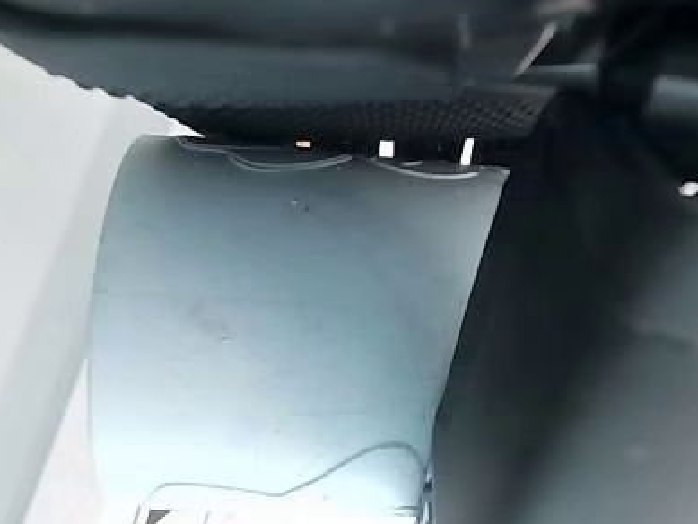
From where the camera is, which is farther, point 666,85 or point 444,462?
point 444,462

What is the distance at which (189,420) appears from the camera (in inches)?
3.03

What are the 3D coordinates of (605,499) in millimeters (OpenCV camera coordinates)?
(25, 24, 51)

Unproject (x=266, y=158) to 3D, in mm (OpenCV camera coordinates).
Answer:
(-13, -16, 86)

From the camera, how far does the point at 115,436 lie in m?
0.078

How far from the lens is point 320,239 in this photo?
0.079 metres

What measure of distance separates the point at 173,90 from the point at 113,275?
0.092 feet

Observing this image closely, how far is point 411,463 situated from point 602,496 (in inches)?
1.18

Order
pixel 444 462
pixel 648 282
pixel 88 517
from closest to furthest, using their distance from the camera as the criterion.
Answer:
1. pixel 648 282
2. pixel 444 462
3. pixel 88 517

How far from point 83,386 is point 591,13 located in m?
0.356

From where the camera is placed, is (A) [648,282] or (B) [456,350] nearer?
(A) [648,282]

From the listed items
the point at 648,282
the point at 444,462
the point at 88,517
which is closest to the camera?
the point at 648,282

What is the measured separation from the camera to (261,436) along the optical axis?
7.7cm

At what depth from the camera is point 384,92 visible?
6.2cm

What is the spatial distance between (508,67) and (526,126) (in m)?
0.020

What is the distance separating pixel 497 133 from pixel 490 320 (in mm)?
29

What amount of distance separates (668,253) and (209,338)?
0.190 feet

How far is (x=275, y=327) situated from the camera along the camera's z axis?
0.077 metres

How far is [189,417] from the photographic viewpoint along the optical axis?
77 millimetres

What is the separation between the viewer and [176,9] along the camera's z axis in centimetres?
5.0

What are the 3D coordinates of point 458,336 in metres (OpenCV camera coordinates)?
(0.015, 0.010, 0.072)

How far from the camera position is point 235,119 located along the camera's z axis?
0.083 meters
